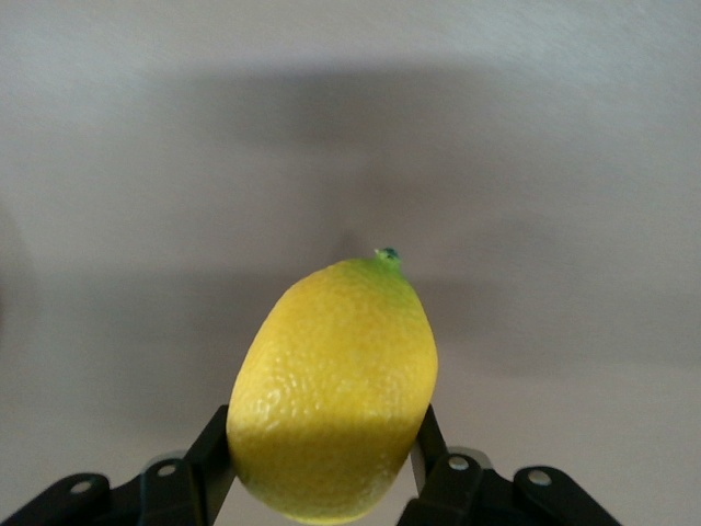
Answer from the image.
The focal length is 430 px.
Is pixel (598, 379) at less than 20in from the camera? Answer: yep
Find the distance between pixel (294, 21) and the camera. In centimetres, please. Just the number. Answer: 18.7
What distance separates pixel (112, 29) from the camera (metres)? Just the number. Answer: 0.204
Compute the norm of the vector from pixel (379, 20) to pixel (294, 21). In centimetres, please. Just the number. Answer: 3.8
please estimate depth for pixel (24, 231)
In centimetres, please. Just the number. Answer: 26.3
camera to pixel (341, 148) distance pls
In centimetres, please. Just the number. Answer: 20.4
